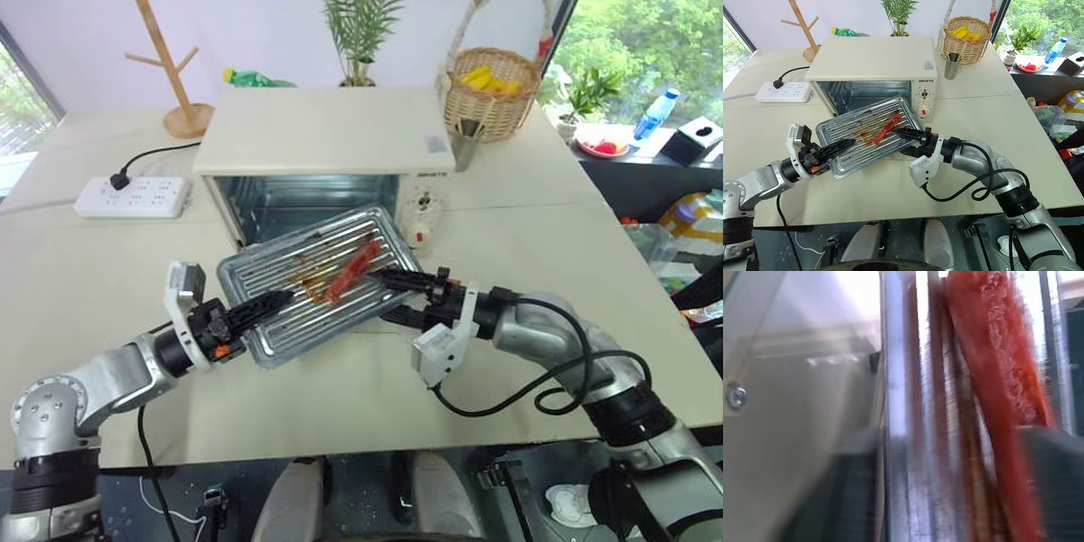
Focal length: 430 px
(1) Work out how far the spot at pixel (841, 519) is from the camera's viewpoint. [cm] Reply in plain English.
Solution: Roughly 7.1 centimetres from the viewpoint.
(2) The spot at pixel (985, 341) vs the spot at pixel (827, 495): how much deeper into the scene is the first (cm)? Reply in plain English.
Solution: 3.9 centimetres, approximately.
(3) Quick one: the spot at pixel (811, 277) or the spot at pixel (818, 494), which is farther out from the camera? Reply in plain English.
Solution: That would be the spot at pixel (811, 277).
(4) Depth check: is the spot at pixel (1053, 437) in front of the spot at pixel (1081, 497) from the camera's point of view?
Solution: No
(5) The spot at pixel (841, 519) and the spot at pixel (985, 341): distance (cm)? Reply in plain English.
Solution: It comes to 6.5 centimetres.
